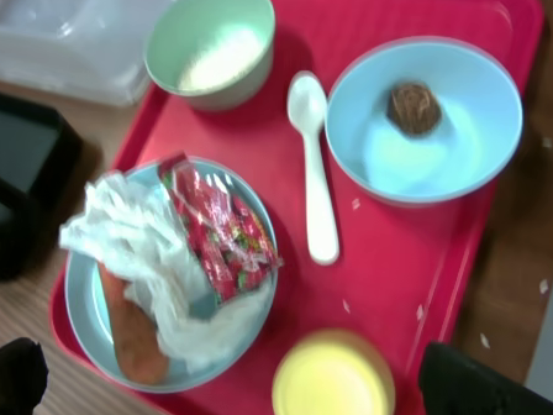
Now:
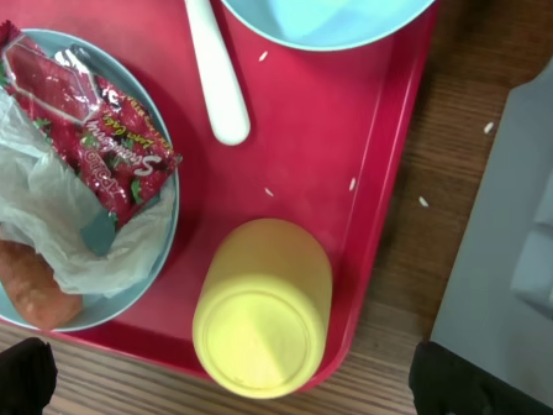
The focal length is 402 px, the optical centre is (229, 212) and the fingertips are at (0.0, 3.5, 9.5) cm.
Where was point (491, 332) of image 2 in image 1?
out of view
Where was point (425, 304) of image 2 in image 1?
out of view
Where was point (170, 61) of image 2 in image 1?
[286, 197]
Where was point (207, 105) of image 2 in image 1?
[308, 232]
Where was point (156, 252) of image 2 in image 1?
[244, 336]
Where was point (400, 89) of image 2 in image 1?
[463, 244]
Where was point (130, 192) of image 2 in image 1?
[237, 281]
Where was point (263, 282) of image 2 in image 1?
[339, 350]
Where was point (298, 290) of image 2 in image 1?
[367, 363]
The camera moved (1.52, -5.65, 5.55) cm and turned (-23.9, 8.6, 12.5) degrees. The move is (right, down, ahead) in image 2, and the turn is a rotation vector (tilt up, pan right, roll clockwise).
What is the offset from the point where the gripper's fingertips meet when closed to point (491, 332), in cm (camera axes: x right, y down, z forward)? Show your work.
In image 1: out of view, so can't triangulate
Estimated depth ≈ 18.1 cm
Right of the camera ≈ 12.0 cm
Down from the camera ≈ 5.5 cm
Offset = (right, down, depth) − fingertips = (12.0, 5.5, 18.1) − (0.0, 3.5, 9.5) = (12.0, 2.0, 8.6) cm
Between the fingers? no
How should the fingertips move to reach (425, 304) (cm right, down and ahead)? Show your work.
In image 1: out of view, so can't triangulate
Estimated depth ≈ 23.5 cm
Right of the camera = (x − centre x) × depth / focal length = (425 − 229) × 23.5 / 402 = 11.5 cm
Down from the camera = (y − centre y) × depth / focal length = (304 − 212) × 23.5 / 402 = 5.4 cm
Offset = (right, down, depth) − fingertips = (11.5, 5.4, 23.5) − (0.0, 3.5, 9.5) = (11.5, 1.9, 14.0) cm
Between the fingers? no
